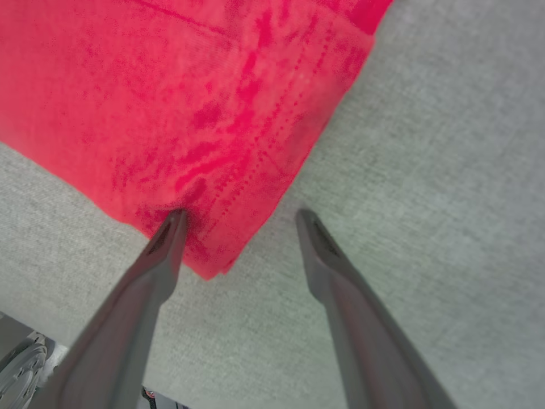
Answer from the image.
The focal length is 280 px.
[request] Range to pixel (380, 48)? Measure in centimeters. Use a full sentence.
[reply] Measured from the camera, pixel (380, 48) is 9.1 cm away.
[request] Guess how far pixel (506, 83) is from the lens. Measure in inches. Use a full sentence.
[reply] From the viewpoint of this photo, pixel (506, 83) is 3.8 in away.
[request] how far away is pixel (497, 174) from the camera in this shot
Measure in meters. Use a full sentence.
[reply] The camera sees pixel (497, 174) at a depth of 0.104 m.
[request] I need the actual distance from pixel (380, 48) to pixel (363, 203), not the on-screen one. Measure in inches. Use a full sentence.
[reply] A string stretched from pixel (380, 48) to pixel (363, 203) would measure 2.0 in.
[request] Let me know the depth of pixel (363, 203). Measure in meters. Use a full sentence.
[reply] In camera coordinates, pixel (363, 203) has a depth of 0.105 m.
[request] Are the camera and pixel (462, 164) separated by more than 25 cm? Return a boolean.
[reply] False
